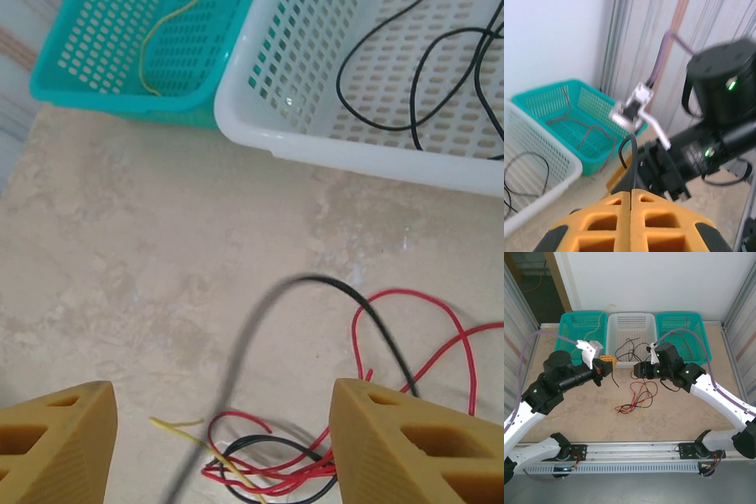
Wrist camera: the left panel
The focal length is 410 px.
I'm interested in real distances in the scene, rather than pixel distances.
Q: Distance, the spot at x=137, y=295 to the spot at x=420, y=87? Tell me briefly.
A: I get 31.6 cm.
Q: So which is further, the spot at x=162, y=45 or the spot at x=169, y=370? Tell me briefly.
A: The spot at x=162, y=45, it's more distant.
Q: Does the spot at x=321, y=314 fall at a range of less than 20 cm from the camera?
A: nope
Q: How much distance separates the camera from the spot at x=420, y=87? Tell me briefly.
A: Roughly 33.5 cm.
Q: Checking: how far is the spot at x=169, y=370 from the spot at x=321, y=314? Tell me briefly.
A: It's about 15.2 cm.
Q: Guess how far the spot at x=137, y=295 is from the lens. Tell me briefly.
A: Estimated at 41.8 cm.
